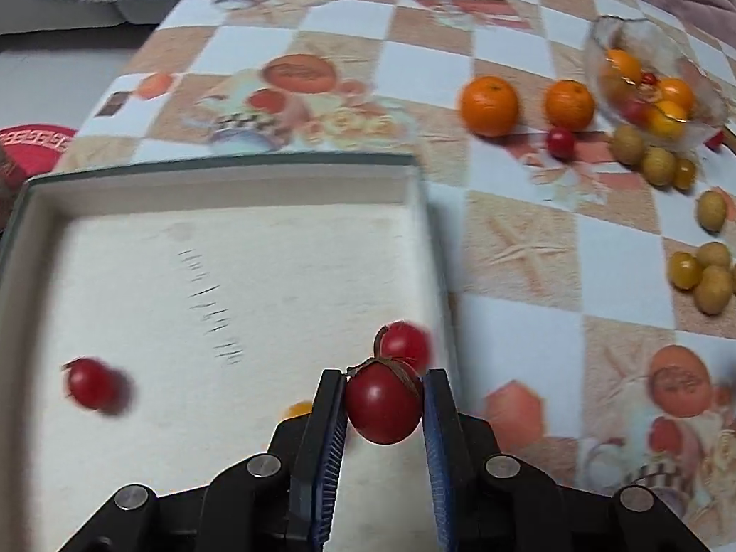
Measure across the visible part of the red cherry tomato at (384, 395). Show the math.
True size ≈ 2.3 cm
Opposite edges: (384, 358), (384, 444)
Size in the image = 444 − 358 = 86 px
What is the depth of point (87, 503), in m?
0.138
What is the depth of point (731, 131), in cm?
29.4
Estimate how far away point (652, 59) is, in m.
0.299
